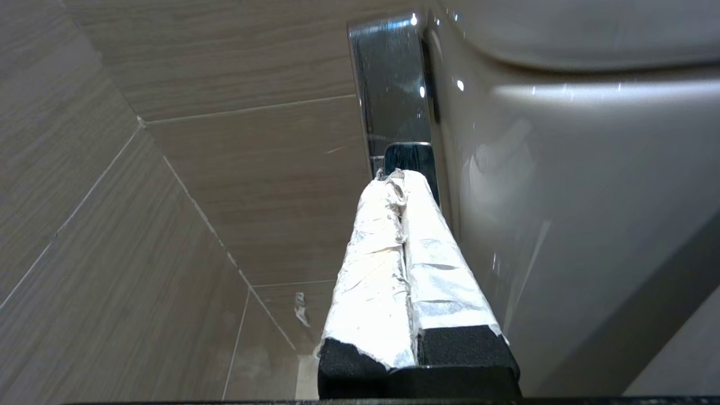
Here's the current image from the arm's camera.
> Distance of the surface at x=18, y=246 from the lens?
33.1 centimetres
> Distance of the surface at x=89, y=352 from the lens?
39.1 centimetres
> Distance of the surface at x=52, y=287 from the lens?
36.0 centimetres
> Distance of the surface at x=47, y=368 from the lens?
33.7 centimetres
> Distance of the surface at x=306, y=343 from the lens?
75.9 centimetres
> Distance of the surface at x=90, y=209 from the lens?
42.3 centimetres
